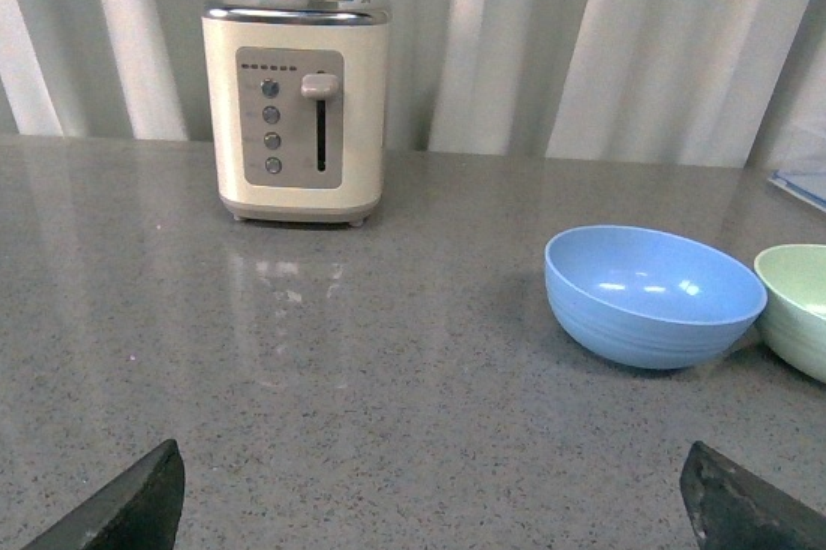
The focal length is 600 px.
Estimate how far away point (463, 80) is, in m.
0.73
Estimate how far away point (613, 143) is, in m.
0.79
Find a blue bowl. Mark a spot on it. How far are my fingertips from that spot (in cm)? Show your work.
Where the fingertips would meet: at (423, 463), depth ≈ 10.2 cm
Blue bowl: at (649, 298), depth ≈ 43.1 cm
Forward = object depth - fingertip depth = 43.1 - 10.2 = 32.9 cm
Right of the fingertips ≈ 19.2 cm
Down from the fingertips ≈ -4.9 cm
Distance = √(forward² + right² + down²) = √(32.9² + 19.2² + (-4.9)²) = 38.4 cm
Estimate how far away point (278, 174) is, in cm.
51.2
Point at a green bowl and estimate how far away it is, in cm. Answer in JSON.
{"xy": [802, 324], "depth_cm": 35.3}
